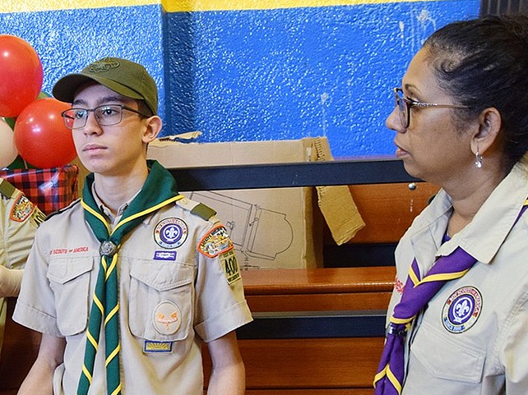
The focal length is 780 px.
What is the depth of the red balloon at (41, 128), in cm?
289.1
